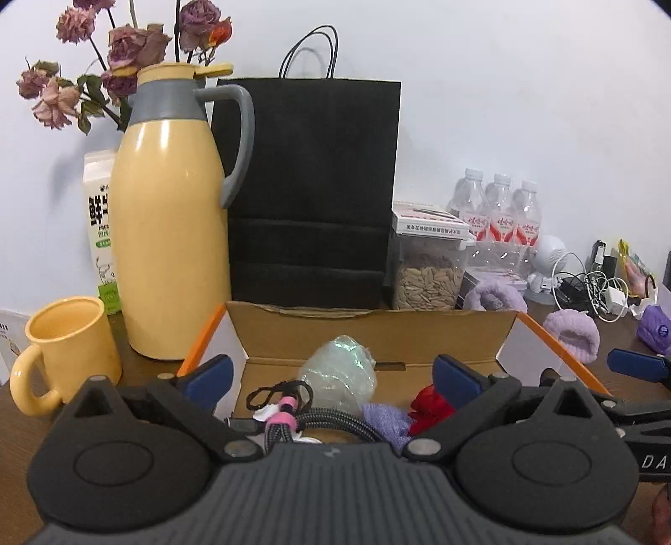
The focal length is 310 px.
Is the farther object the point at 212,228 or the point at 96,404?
the point at 212,228

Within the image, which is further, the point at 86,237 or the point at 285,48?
the point at 86,237

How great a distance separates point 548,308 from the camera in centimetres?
51.3

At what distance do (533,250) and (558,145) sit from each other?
24.1 cm

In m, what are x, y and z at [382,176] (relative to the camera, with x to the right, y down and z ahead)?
(0.064, -0.135, 0.390)

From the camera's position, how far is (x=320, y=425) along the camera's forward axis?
20.4 centimetres

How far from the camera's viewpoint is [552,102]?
0.446 m

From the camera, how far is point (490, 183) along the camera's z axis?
0.510 m

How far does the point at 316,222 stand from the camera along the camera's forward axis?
419 millimetres

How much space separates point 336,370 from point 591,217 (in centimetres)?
70.6

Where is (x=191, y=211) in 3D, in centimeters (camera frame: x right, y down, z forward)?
(-13.6, -6.5, 27.2)

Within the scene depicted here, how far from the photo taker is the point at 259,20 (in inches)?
15.30

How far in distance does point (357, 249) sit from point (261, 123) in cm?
22.0

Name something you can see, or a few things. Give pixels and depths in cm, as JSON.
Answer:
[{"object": "box", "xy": [378, 336], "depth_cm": 31.6}]

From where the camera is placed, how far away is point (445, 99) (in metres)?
0.455

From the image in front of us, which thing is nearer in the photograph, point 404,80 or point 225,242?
point 225,242

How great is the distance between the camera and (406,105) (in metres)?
0.460

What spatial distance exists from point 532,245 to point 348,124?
0.403 metres
